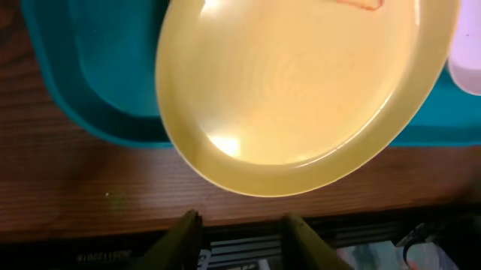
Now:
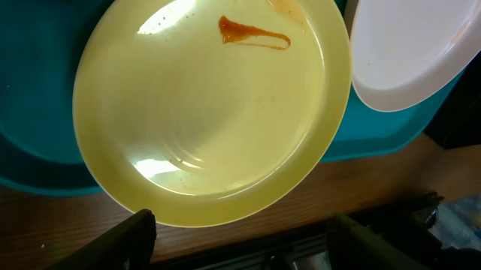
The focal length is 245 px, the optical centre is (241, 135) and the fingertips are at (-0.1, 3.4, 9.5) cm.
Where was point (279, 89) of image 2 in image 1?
[359, 57]
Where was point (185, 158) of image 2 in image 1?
[250, 125]
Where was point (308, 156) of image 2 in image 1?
[376, 137]
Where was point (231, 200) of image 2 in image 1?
[287, 174]
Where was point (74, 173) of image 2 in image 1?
[142, 127]
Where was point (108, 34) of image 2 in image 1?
out of view
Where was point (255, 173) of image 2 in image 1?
[315, 149]
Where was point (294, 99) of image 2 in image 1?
[374, 70]
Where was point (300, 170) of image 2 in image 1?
[365, 151]
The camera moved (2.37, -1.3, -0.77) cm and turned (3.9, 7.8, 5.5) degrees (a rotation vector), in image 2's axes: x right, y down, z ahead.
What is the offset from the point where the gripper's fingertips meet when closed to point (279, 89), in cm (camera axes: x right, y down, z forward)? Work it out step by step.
Same point in image 1: (359, 57)
Lens distortion: small
Without the rotation = (359, 57) rotated by (-3.9, -7.8, -5.5) degrees = (312, 70)
Parallax in x = 312 - 279 = 33 px
Pixels from centre = 312 - 241 = 71 px
Depth = (focal length × move right - pixels from centre × move ahead) / parallax = (245 × 2.37 - 71 × (-0.77)) / 33 = (580.65 - (-54.67)) / 33 = 635.32 / 33 = 19.3 cm
Right of the camera = (x - centre x) × depth / focal length = (279 - 241) × 19.3 / 245 = 3.0 cm
Down from the camera = (y - centre y) × depth / focal length = (89 - 135) × 19.3 / 245 = -3.6 cm
Offset = (right, down, depth) - fingertips = (3.0, -3.6, 19.3) - (-0.1, 3.4, 9.5) = (3.1, -7.0, 9.8) cm
Between the fingers? no
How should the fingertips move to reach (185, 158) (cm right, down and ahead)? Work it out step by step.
Same point in image 1: (250, 125)
Lens distortion: small
Without the rotation = (250, 125) rotated by (-3.9, -7.8, -5.5) degrees = (216, 142)
Parallax in x = 216 - 185 = 31 px
Pixels from centre = 216 - 241 = -25 px
Depth = (focal length × move right - pixels from centre × move ahead) / parallax = (245 × 2.37 - (-25) × (-0.77)) / 31 = (580.65 - 19.25) / 31 = 561.4 / 31 = 18.1 cm
Right of the camera = (x - centre x) × depth / focal length = (185 - 241) × 18.1 / 245 = -4.1 cm
Down from the camera = (y - centre y) × depth / focal length = (158 - 135) × 18.1 / 245 = 1.7 cm
Offset = (right, down, depth) - fingertips = (-4.1, 1.7, 18.1) - (-0.1, 3.4, 9.5) = (-4.0, -1.7, 8.6) cm
Between the fingers? no
